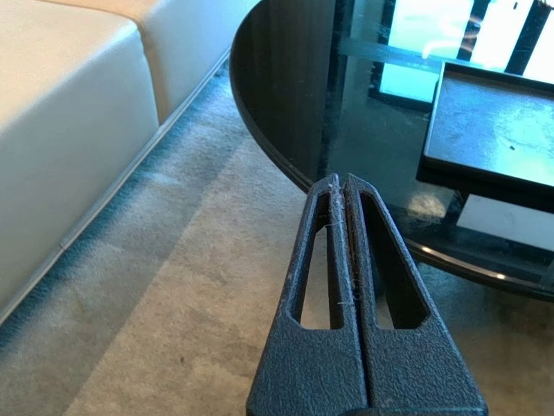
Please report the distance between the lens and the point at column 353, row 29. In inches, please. 31.9in
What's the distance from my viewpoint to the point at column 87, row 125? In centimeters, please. 83.5cm
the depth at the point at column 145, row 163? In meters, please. 1.246m
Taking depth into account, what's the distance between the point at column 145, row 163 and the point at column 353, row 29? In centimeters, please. 68.9cm
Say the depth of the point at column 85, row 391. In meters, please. 0.806m
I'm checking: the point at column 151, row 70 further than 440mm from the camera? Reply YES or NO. YES
